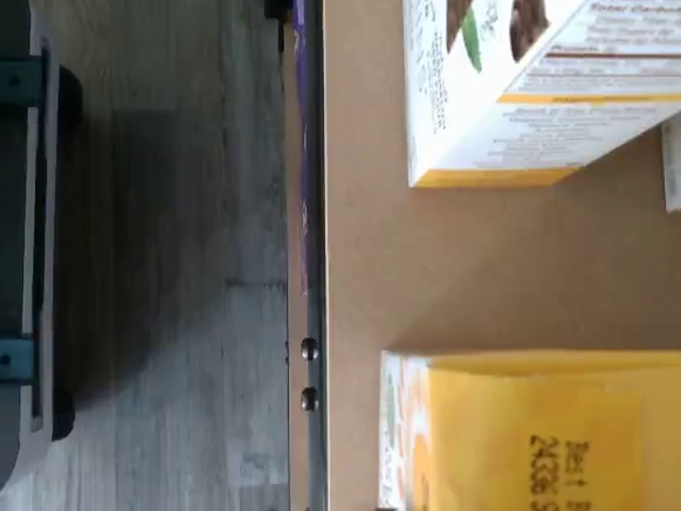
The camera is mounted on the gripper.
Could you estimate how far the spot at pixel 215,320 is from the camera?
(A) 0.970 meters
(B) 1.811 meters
(A) 0.970 meters
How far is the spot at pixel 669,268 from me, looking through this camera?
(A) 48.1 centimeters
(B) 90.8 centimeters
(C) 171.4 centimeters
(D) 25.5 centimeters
(D) 25.5 centimeters
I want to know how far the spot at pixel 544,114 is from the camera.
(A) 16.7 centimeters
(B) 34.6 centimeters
(A) 16.7 centimeters
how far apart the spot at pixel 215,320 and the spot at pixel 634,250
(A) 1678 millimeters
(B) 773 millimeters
(B) 773 millimeters
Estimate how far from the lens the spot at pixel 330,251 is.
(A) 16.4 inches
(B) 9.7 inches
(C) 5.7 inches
(B) 9.7 inches
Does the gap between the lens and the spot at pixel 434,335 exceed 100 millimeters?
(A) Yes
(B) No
(A) Yes
